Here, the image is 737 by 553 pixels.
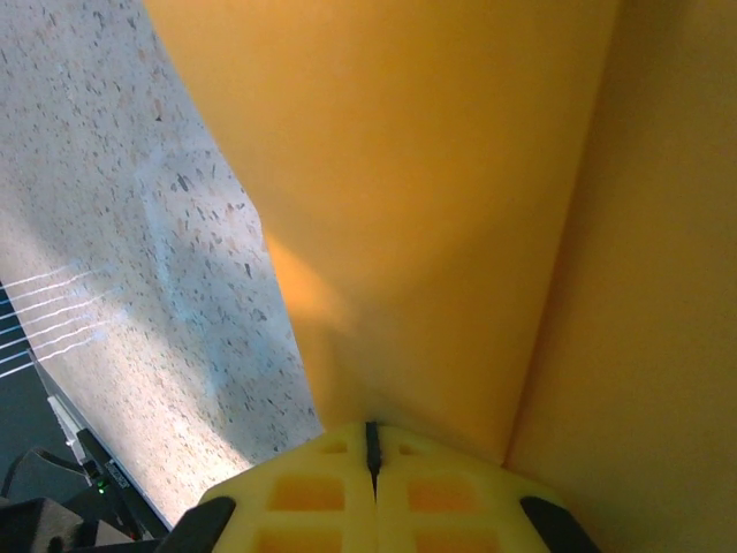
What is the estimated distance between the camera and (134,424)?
276mm

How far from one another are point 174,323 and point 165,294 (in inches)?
0.44

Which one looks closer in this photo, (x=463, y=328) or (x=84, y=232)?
(x=463, y=328)

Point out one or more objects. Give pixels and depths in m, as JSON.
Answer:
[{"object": "paper", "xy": [438, 173], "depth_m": 0.058}]

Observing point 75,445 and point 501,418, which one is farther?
point 75,445

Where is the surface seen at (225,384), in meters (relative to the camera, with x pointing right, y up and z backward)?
(-0.046, -0.033, -0.143)

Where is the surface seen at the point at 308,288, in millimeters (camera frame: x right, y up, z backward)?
(-12, -1, -86)

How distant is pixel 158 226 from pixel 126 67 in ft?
0.143

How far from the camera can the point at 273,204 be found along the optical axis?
84mm

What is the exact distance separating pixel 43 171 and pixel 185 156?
5.68 inches

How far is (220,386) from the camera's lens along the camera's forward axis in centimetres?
14.8

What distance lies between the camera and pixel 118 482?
388 mm

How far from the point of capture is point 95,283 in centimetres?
21.3

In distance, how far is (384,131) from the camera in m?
0.059

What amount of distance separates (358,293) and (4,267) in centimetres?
52.1

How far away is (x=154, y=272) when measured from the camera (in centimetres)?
15.1

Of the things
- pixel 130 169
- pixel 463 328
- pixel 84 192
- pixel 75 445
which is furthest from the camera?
pixel 75 445

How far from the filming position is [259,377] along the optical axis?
0.406ft
